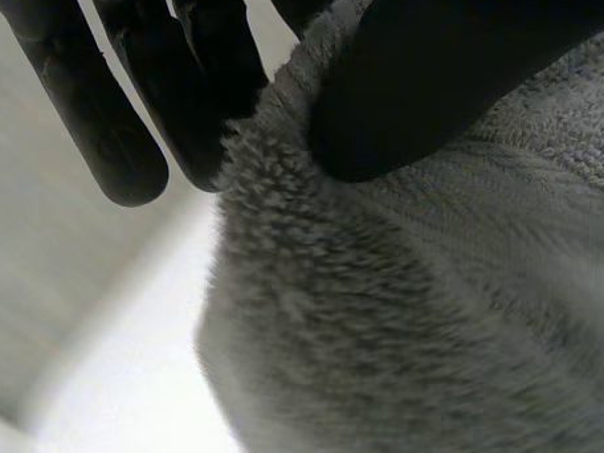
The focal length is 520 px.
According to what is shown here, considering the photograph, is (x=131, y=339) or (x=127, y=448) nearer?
(x=127, y=448)

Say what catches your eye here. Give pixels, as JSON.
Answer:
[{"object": "towel", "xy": [470, 326]}]

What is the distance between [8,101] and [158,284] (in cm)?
25.7

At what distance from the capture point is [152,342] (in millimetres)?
536

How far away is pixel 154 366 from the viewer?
0.51m

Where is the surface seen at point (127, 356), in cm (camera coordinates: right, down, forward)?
(-18.6, 13.9, 55.0)

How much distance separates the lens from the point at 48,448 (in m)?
0.54

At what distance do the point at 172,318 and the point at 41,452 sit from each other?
0.20 meters

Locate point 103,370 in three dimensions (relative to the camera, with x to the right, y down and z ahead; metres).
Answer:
(-0.218, 0.158, 0.568)

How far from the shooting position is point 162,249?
0.62 meters

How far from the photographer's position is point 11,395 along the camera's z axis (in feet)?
1.88

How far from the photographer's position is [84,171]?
557mm

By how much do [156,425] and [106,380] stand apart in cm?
13.5

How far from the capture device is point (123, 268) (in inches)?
23.70

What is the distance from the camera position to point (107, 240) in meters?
0.59

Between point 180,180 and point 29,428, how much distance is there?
32.8 centimetres
